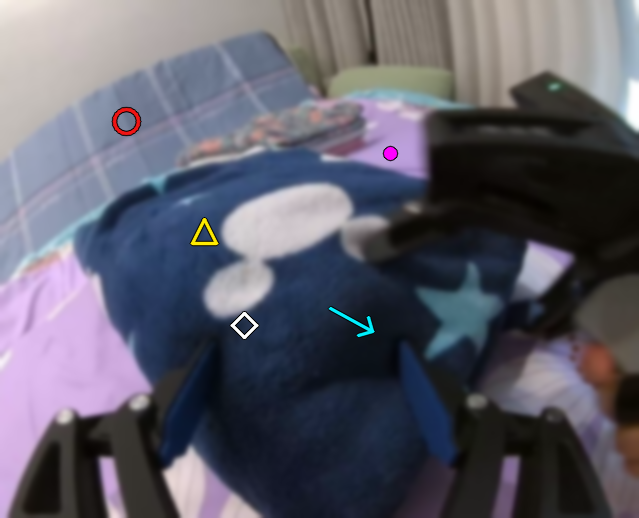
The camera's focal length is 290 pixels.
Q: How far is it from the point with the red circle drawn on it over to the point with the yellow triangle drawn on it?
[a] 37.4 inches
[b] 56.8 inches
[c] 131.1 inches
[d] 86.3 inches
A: a
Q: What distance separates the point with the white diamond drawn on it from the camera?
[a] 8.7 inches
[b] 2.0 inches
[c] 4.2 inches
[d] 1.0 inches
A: c
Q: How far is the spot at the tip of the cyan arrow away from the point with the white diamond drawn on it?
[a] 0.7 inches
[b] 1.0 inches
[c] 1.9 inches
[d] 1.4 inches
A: c
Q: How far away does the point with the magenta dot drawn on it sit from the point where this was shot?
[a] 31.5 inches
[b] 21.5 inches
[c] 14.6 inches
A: c
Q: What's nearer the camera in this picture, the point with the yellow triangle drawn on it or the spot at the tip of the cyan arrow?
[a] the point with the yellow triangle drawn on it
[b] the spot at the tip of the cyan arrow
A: b
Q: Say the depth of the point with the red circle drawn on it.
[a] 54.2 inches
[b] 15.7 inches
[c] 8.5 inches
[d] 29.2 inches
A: d
